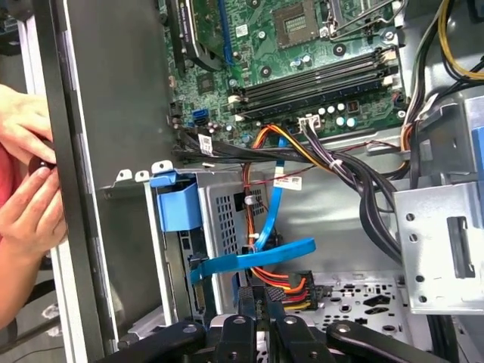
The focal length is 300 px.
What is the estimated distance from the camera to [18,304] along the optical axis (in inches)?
21.66

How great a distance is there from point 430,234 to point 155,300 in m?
0.237

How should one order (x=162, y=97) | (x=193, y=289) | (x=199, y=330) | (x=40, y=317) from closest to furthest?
(x=199, y=330) → (x=193, y=289) → (x=162, y=97) → (x=40, y=317)

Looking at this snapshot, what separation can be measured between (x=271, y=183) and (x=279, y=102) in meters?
0.088

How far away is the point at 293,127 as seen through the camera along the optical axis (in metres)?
0.291

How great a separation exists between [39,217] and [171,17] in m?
0.316

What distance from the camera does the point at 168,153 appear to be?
0.339 m

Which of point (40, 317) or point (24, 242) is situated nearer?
point (24, 242)

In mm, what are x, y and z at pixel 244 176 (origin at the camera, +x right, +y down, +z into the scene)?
(3, -7, 273)

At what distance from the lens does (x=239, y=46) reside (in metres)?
0.327

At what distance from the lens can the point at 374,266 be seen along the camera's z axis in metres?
0.305

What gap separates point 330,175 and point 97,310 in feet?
0.800

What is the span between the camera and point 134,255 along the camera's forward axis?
26.5cm

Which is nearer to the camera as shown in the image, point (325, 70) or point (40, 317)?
point (325, 70)

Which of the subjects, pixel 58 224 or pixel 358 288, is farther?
pixel 58 224

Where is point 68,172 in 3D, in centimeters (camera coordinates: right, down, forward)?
(-12.5, -0.9, 21.6)

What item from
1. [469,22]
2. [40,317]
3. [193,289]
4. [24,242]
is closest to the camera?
[193,289]

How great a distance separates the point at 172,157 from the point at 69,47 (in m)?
0.152

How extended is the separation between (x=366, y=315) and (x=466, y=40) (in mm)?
248

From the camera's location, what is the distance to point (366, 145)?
0.947ft

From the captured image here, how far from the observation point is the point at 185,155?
0.308 m

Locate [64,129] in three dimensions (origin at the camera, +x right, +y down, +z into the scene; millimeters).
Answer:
(-127, -40, 216)

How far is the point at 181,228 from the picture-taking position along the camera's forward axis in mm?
201
